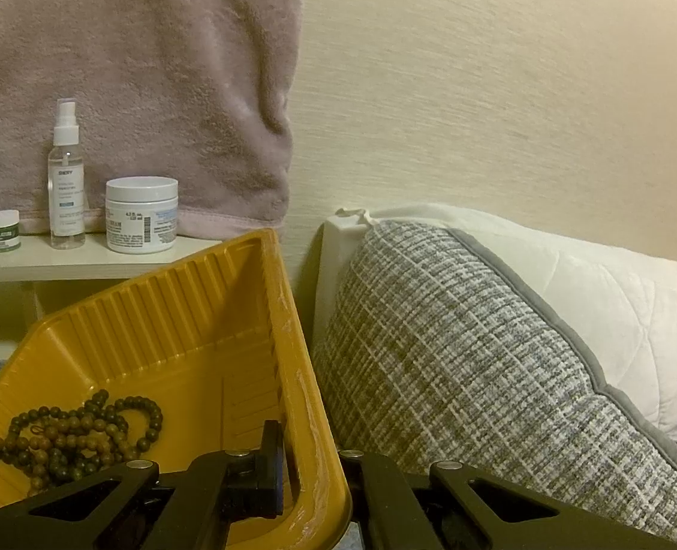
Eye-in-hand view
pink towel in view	Yep
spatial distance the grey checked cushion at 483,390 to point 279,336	0.13 metres
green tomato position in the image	Can't see any green tomato
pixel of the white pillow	639,319
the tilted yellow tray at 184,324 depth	0.32 metres
